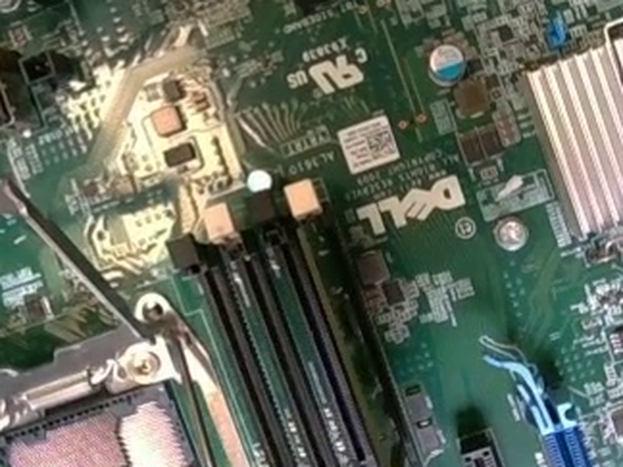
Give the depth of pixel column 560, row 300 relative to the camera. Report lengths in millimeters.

About 187 mm.

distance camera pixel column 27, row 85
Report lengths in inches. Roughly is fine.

About 8 in.

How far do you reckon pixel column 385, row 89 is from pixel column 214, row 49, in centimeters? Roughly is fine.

About 4 cm.

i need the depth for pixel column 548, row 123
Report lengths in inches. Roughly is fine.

About 7 in.

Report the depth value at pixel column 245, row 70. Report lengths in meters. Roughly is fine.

About 0.19 m.

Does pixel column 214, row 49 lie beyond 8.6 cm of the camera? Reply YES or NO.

YES.

